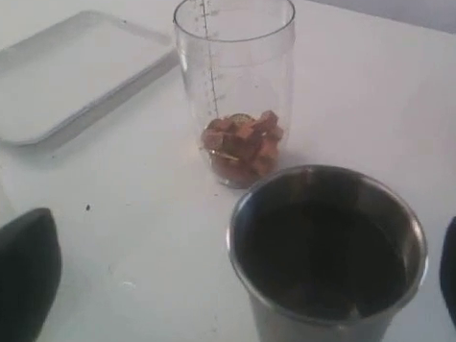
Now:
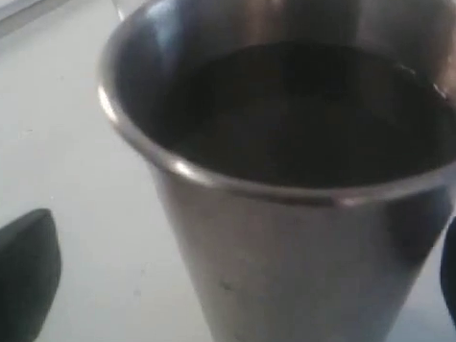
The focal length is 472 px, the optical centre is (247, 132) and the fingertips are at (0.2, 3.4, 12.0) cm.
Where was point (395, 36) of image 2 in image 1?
[377, 215]
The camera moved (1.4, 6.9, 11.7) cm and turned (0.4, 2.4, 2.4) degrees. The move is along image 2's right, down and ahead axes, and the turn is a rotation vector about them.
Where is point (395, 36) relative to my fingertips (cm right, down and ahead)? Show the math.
Same point in image 1: (377, 215)
Lens distortion: small
With the camera's turn undone = (377, 215) rotated by (-0.4, -2.4, -2.4) degrees = (359, 212)
Parallax in y = 212 - 36 = 176 px
Pixels from centre = 212 - 132 = 80 px
Depth = (focal length * move down - pixels from centre * move ahead) / parallax = (472 * 6.9 - 80 * 11.7) / 176 = (3256.8 - 936) / 176 = 2320.8 / 176 = 13.2 cm
Right of the camera = (x - centre x) * depth / focal length = (395 - 247) * 13.2 / 472 = 4.1 cm
Down from the camera = (y - centre y) * depth / focal length = (36 - 132) * 13.2 / 472 = -2.7 cm
Offset = (right, down, depth) - fingertips = (4.1, -2.7, 13.2) - (0.2, 3.4, 12.0) = (3.9, -6.1, 1.2) cm
Between the fingers? no
